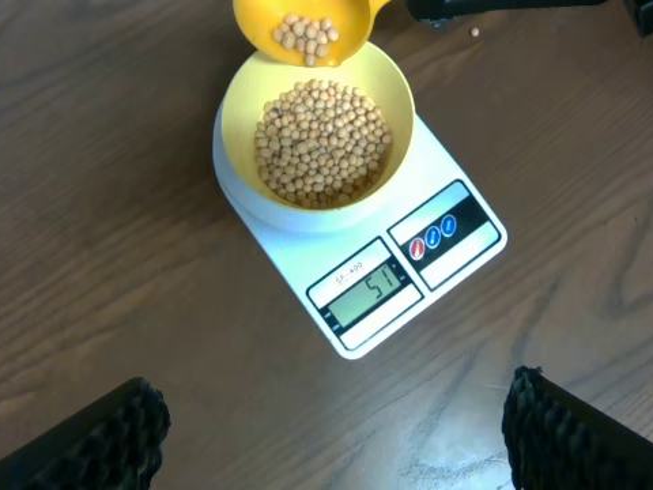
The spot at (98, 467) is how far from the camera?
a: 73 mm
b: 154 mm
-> a
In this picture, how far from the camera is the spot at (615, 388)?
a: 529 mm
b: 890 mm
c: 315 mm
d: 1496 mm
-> c
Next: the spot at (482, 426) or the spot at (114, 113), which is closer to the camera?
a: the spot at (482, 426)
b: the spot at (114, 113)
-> a
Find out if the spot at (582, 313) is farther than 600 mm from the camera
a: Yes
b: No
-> b
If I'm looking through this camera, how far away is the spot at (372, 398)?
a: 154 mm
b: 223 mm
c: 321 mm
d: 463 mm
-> c
